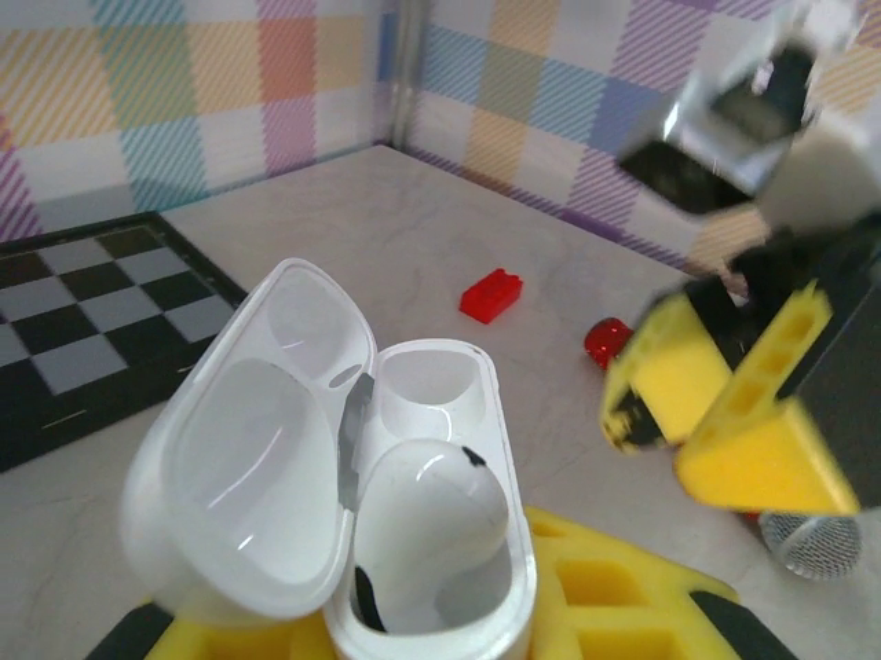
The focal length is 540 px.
Counting pixel columns from the left edge, does the white charging case located at (x=252, y=466) come after the middle column?
Answer: No.
With columns numbered from the left edge, is the column shift that would bring the white charging case located at (x=252, y=466) to the centre positive or negative?
Answer: Positive.
